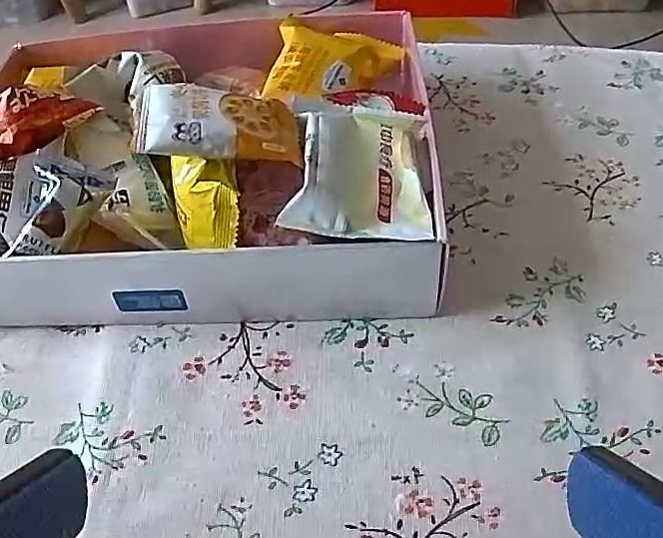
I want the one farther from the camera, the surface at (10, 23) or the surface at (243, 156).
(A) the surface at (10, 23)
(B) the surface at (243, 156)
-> (A) the surface at (10, 23)
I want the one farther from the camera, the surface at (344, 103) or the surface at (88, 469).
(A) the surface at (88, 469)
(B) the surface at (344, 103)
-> (B) the surface at (344, 103)
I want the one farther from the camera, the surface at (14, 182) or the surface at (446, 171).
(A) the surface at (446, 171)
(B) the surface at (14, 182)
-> (A) the surface at (446, 171)
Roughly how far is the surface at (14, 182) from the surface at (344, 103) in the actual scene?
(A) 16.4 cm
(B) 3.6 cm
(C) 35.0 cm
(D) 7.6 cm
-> (A) 16.4 cm
